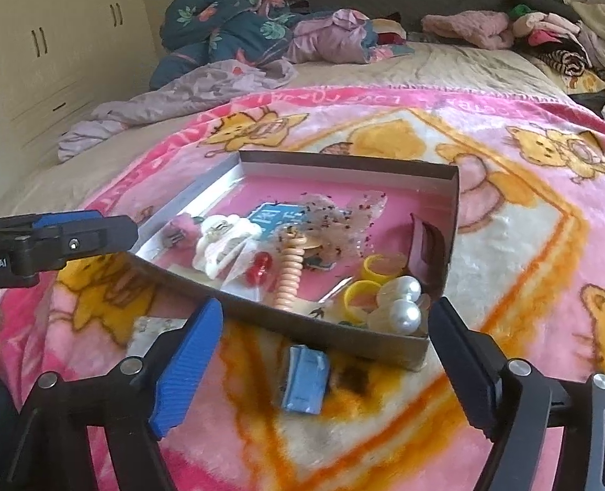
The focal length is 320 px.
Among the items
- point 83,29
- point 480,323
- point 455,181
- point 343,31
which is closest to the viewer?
point 480,323

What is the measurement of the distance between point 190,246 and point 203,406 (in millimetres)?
179

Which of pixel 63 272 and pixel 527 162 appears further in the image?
pixel 527 162

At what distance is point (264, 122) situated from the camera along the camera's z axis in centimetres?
62.6

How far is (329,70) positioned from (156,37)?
2.297 meters

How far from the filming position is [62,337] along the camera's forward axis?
0.878ft

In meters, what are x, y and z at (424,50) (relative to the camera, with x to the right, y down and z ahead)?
(0.531, -0.857, 1.160)

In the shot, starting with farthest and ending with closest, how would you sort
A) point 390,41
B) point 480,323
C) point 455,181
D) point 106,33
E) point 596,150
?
1. point 106,33
2. point 390,41
3. point 596,150
4. point 455,181
5. point 480,323

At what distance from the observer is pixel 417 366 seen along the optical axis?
0.641 ft

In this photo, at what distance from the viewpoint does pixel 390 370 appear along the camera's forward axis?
207 mm

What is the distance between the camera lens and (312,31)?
1126mm

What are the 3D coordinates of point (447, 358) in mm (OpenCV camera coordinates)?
(48, 39, 96)

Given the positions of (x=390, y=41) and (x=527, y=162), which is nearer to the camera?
(x=527, y=162)

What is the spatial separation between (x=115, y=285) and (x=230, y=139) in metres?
0.370

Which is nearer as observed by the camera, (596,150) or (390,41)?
(596,150)

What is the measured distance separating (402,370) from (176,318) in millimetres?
197

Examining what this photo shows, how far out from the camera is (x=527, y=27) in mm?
964

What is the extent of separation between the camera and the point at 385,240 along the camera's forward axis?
0.301 meters

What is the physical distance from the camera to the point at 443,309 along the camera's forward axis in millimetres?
103

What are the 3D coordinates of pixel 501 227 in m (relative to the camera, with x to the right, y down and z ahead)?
(0.200, -0.015, 0.281)

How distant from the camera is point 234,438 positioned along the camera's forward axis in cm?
19.2

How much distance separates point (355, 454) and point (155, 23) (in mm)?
3244

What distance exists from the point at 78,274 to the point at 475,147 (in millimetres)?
582
